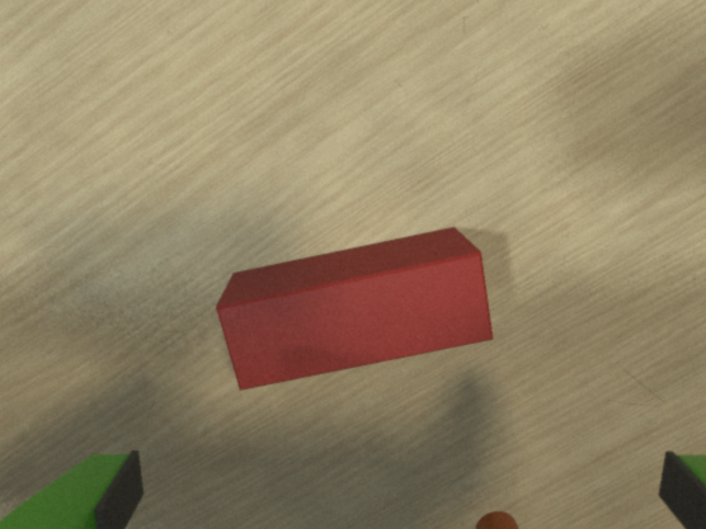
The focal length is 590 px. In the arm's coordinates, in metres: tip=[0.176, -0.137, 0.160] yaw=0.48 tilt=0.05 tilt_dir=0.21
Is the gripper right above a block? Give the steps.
Block: at (354, 307)
Where the gripper would land: (369, 333)
Offset right in the picture ≈ -0.004 m
Offset up in the picture ≈ 0.009 m
Picture right, in the arm's axes = (cos(yaw), sin(yaw)) = (cos(0.48), sin(0.48)) = (0.887, 0.462)
Picture up, in the arm's axes = (-sin(yaw), cos(yaw)) = (-0.462, 0.887)
Move = offset right × picture right + offset up × picture up = -0.004 × (0.887, 0.462) + 0.009 × (-0.462, 0.887) = (-0.008, 0.006) m
New position = tip + move = (0.176, -0.137) + (-0.008, 0.006) = (0.168, -0.131) m
Distance to move = √((-0.008)² + 0.006²) = 0.010 m
Lined up (within 0.02 m)? 0.010 < 0.02, so yes
